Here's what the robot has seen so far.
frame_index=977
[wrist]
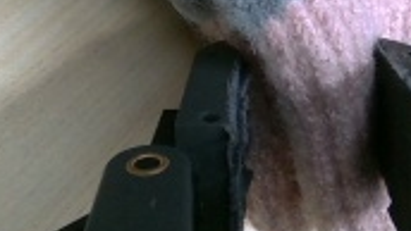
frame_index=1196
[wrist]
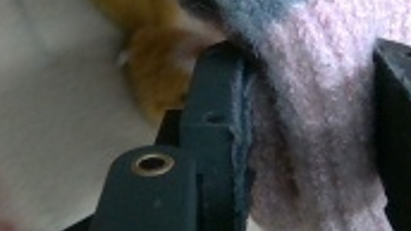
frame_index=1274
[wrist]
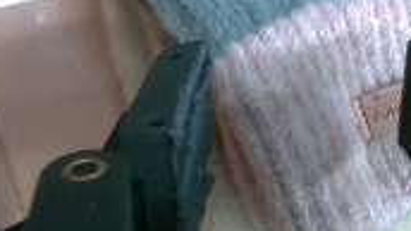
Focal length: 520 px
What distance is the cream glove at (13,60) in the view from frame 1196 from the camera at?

Maybe 16.7 centimetres.

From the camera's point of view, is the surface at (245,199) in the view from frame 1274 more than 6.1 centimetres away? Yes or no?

Yes

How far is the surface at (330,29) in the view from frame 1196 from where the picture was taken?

I'd estimate 8.7 centimetres.

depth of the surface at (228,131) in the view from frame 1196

Roughly 7.3 centimetres.

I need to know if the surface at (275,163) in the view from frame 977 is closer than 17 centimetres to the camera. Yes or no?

Yes

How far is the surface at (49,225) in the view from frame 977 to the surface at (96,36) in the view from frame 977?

The distance is about 4.1 centimetres.

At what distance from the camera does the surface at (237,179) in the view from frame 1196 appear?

Approximately 7.8 centimetres.

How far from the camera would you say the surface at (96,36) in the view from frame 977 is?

Somewhere near 11.8 centimetres.

